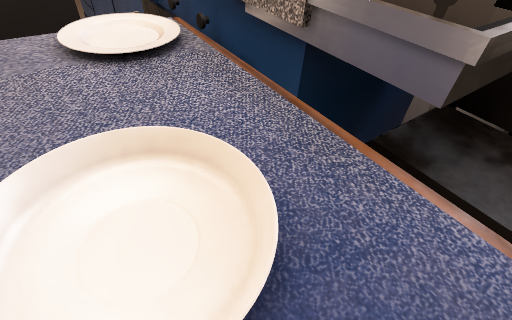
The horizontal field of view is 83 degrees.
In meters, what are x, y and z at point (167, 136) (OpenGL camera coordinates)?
(-0.105, 0.028, -0.344)

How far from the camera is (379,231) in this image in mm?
316

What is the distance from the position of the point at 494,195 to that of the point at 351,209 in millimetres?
601

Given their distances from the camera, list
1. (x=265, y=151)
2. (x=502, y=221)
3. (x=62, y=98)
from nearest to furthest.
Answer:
(x=265, y=151) < (x=62, y=98) < (x=502, y=221)

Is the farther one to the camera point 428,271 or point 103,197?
point 103,197

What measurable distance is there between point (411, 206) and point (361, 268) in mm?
115

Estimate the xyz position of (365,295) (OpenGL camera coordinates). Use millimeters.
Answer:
(100, -123, -264)

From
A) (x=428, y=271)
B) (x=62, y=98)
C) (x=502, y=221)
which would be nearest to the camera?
(x=428, y=271)

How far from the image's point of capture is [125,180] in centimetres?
33.1

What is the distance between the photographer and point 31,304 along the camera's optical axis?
0.228 m

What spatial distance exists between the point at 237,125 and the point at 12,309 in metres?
0.323

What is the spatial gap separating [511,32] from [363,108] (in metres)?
0.560

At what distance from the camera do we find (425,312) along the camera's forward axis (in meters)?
0.256

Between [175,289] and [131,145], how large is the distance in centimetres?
17.5

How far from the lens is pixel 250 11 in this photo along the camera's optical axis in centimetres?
68.5

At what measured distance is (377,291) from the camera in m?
0.267

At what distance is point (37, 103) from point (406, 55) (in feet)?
1.880

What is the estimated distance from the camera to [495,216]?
0.659 meters

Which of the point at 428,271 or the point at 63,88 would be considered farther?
the point at 63,88

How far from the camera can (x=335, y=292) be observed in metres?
0.264

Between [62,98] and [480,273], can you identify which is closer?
[480,273]

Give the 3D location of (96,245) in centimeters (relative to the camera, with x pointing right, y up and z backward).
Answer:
(-15.3, -8.2, -27.8)

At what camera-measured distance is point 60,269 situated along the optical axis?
0.256 meters
